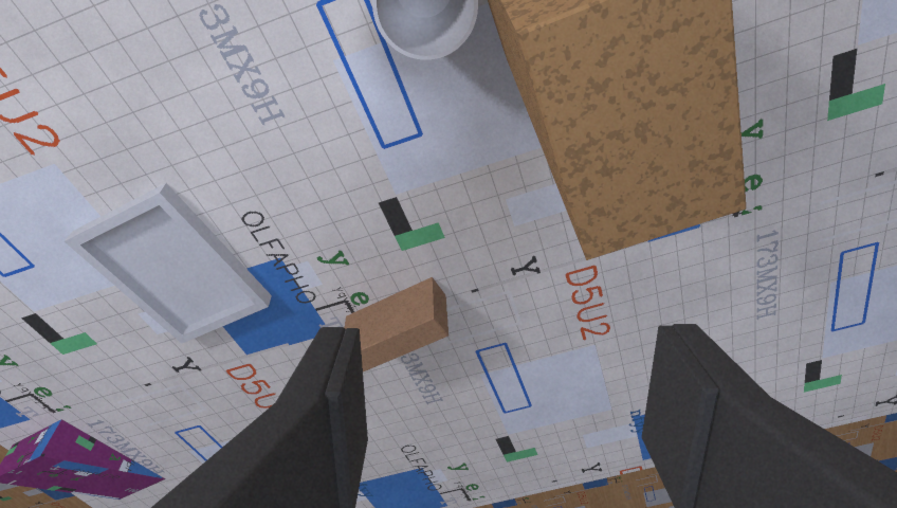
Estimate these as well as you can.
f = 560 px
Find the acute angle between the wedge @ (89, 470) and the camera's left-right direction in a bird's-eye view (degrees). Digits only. 60
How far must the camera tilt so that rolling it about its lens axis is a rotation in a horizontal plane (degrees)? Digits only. 38
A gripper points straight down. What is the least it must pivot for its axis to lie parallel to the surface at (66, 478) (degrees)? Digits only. 73
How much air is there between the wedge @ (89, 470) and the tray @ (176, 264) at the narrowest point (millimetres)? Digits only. 180
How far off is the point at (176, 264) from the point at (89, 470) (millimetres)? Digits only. 272
